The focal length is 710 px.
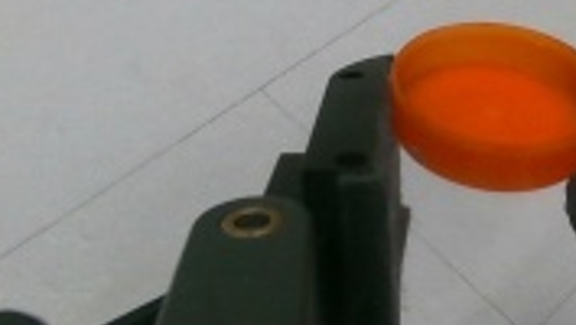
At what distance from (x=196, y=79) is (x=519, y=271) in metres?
0.097

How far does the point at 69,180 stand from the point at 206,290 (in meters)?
0.120

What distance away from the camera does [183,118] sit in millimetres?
186

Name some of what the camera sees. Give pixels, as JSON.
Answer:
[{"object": "shallow orange cap", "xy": [499, 102]}]

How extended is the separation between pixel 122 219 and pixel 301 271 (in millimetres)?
109

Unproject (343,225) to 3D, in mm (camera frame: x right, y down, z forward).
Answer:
(7, 7, 81)

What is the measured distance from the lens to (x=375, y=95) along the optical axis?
0.311 feet

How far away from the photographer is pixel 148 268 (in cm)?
16.3

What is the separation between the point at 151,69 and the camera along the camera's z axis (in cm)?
19.7

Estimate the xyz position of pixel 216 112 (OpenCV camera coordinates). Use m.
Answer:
(-0.017, -0.013, 0.185)

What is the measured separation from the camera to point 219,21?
0.204 meters

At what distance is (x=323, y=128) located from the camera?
8.9 cm

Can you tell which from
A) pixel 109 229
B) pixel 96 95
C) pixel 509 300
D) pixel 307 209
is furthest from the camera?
pixel 96 95

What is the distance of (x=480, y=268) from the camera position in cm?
14.9

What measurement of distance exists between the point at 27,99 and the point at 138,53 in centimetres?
2.9

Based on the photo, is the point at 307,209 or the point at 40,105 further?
the point at 40,105

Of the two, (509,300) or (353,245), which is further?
(509,300)

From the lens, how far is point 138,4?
212 mm
